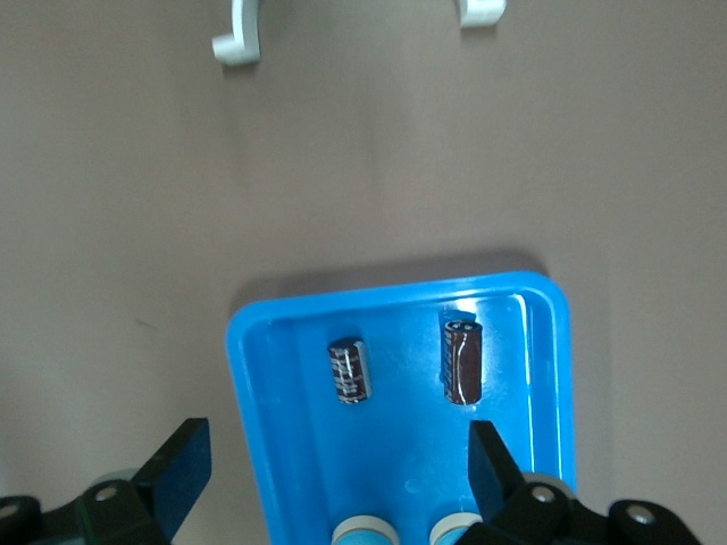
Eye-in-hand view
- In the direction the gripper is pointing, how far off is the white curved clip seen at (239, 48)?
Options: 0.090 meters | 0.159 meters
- 0.159 meters
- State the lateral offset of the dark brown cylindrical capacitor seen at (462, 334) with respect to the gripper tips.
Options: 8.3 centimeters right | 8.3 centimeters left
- 8.3 centimeters right
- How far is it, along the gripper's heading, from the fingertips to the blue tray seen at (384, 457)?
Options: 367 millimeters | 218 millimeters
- 218 millimeters
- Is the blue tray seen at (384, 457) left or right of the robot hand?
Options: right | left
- right
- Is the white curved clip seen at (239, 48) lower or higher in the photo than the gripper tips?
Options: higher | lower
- higher
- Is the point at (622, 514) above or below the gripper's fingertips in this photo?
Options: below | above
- below
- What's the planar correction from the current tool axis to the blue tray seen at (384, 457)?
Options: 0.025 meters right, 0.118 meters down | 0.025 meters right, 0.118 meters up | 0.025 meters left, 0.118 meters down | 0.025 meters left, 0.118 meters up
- 0.025 meters right, 0.118 meters down
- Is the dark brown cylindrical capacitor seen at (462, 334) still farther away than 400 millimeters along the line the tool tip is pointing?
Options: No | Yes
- No
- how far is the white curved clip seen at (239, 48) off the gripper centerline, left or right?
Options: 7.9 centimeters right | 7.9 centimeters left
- 7.9 centimeters left
